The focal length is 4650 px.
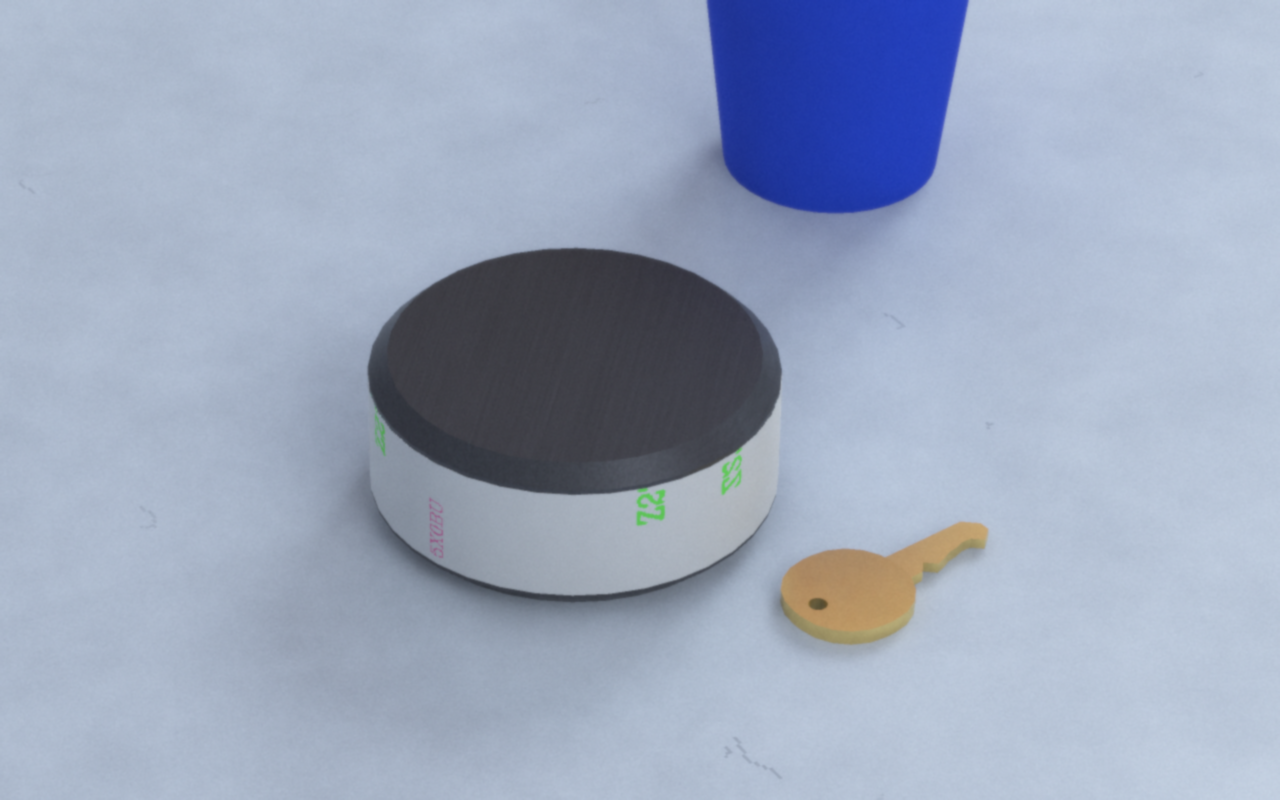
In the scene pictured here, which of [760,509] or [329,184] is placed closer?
[760,509]

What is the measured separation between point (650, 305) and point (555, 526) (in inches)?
2.51

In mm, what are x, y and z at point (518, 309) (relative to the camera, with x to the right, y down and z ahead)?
(-25, -19, 964)

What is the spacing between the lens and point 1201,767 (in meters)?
0.902

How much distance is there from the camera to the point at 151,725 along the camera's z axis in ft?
2.977

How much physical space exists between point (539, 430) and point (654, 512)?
0.028m

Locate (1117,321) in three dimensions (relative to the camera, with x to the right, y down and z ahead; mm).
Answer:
(105, -17, 1026)

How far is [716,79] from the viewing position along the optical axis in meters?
1.062

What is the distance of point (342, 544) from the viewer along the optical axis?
95.6 centimetres

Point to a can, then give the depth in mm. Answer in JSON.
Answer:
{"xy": [574, 424], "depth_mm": 931}

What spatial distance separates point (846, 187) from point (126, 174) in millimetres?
165

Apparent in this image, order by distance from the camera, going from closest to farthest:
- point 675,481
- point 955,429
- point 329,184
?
point 675,481
point 955,429
point 329,184

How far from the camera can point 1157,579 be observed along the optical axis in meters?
0.950

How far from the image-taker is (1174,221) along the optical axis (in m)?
1.059

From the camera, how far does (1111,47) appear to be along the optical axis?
3.679 ft

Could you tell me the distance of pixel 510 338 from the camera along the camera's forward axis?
95.6cm

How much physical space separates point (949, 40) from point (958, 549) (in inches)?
5.62

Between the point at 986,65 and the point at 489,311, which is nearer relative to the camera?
the point at 489,311
